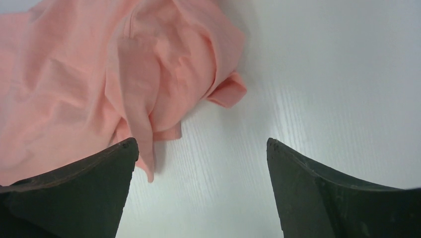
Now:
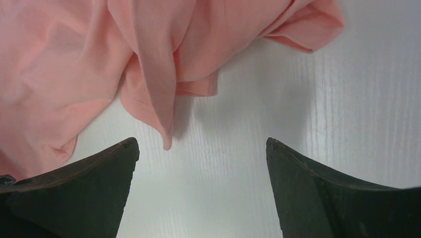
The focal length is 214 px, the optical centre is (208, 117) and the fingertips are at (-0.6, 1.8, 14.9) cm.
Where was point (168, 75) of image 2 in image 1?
[146, 131]
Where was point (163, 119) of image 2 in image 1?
[145, 159]
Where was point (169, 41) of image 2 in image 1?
[145, 109]
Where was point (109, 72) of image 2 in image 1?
[105, 132]
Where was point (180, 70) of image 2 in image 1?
[154, 125]
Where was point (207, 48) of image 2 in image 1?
[170, 110]
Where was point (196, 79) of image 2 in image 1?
[166, 129]
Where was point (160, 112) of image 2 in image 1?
[143, 156]
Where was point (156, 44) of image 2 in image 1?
[137, 111]
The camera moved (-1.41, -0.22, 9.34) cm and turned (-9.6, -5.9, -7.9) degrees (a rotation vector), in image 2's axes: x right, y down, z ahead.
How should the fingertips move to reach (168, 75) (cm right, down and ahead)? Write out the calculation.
Match in image 1: (146, 131)
Lens distortion: small, but the shift is too small to rely on once the turn is undone
Estimated depth: about 15.9 cm
Right of the camera = (x - centre x) * depth / focal length = (168 - 208) * 15.9 / 214 = -3.0 cm
Down from the camera = (y - centre y) * depth / focal length = (75 - 117) * 15.9 / 214 = -3.1 cm
From the fingertips = (right, down, depth) - fingertips = (-3.0, -3.1, 15.9) - (-0.6, 1.8, 14.9) = (-2.4, -4.9, 1.0) cm
If I closed now, would that point be between the fingertips? no
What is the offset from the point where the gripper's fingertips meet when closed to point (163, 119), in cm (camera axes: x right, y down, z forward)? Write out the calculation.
Match in image 1: (145, 159)
Lens distortion: small
Corrected for the turn = (145, 159) rotated by (9.6, 5.9, 7.9) degrees = (167, 115)
Parallax in x = 167 - 163 = 4 px, too small to triangulate
Estimated depth: about 18.4 cm
Right of the camera = (x - centre x) * depth / focal length = (163 - 208) * 18.4 / 214 = -3.9 cm
Down from the camera = (y - centre y) * depth / focal length = (119 - 117) * 18.4 / 214 = 0.2 cm
From the fingertips = (right, down, depth) - fingertips = (-3.9, 0.2, 18.4) - (-0.6, 1.8, 14.9) = (-3.3, -1.6, 3.5) cm
If I closed now, would that point be between the fingertips? no
